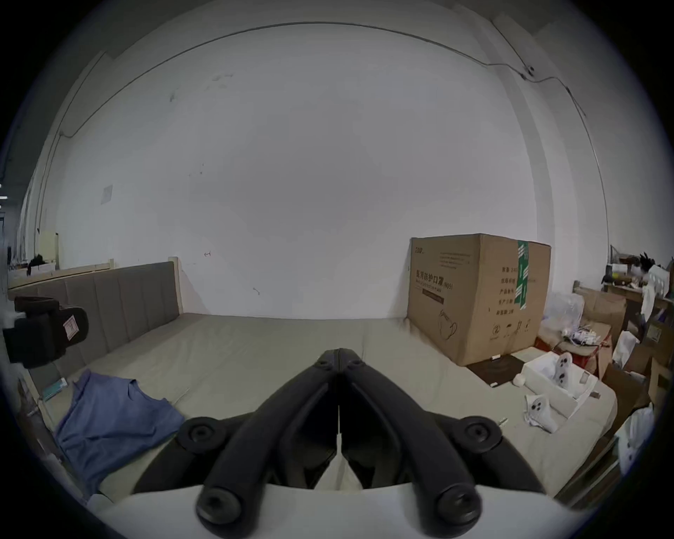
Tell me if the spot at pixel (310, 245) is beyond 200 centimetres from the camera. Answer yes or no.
No

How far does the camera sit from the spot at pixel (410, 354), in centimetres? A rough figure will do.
73 centimetres

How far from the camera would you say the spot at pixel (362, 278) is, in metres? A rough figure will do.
1.16 metres

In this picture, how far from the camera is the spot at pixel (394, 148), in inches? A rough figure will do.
42 inches

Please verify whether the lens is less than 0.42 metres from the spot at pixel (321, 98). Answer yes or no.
No

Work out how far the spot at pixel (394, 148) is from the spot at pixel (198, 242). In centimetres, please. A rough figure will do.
137 centimetres

